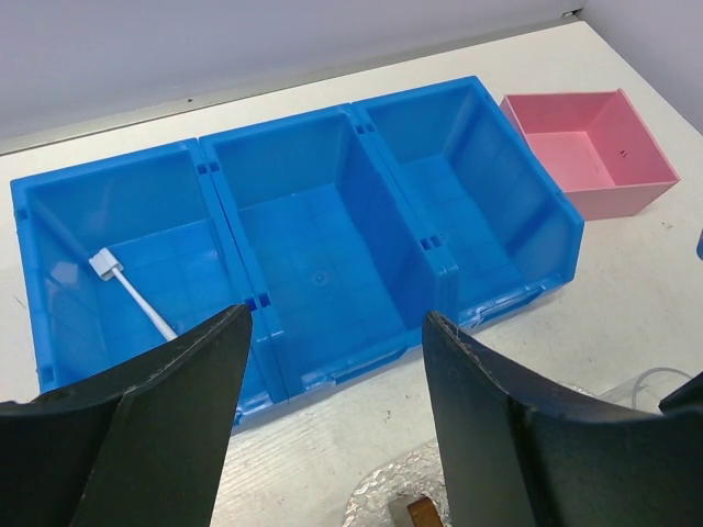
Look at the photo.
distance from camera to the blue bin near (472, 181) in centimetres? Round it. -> ~52 cm
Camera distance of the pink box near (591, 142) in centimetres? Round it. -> ~60 cm
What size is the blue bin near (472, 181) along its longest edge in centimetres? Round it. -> ~24 cm
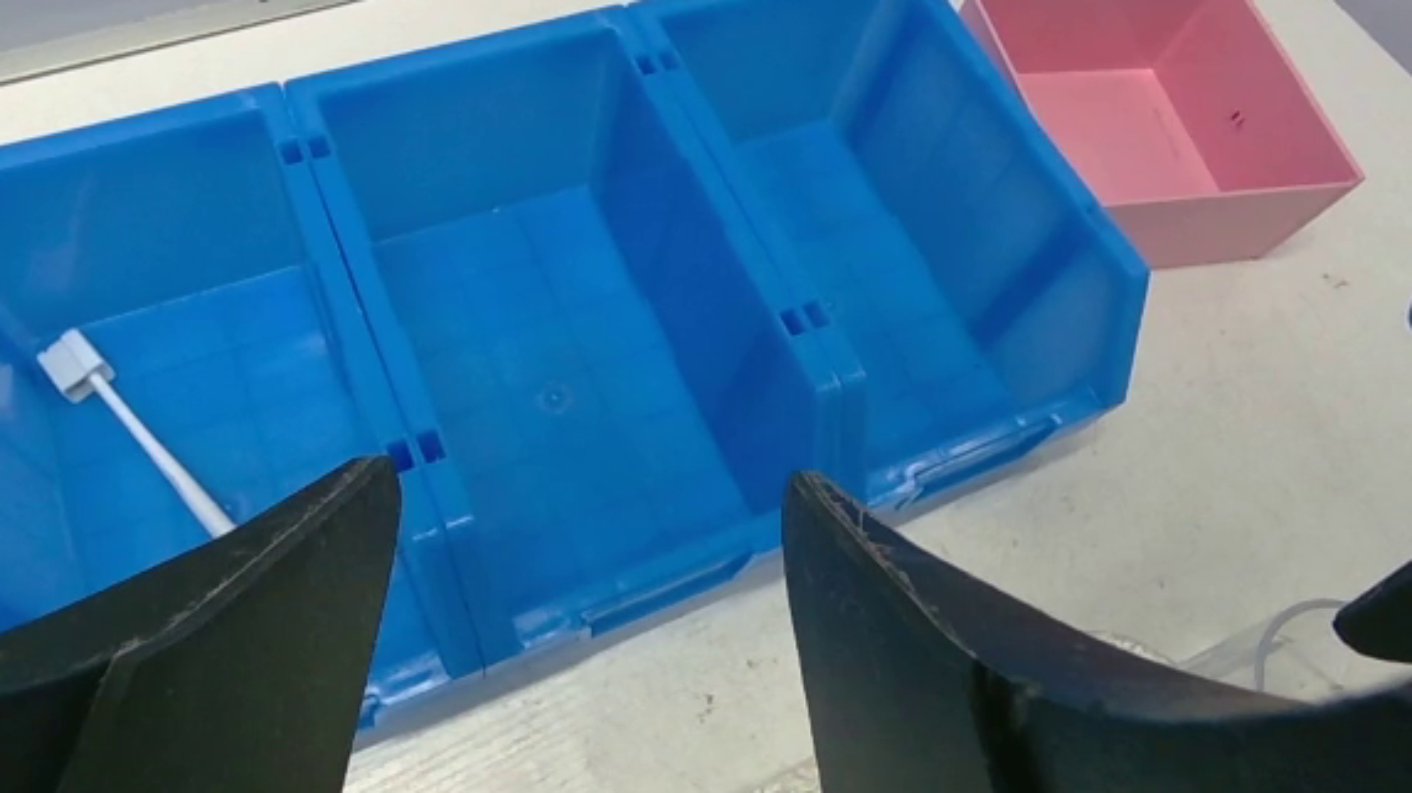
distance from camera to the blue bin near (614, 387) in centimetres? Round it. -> ~46 cm
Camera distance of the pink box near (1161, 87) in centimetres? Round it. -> ~60 cm
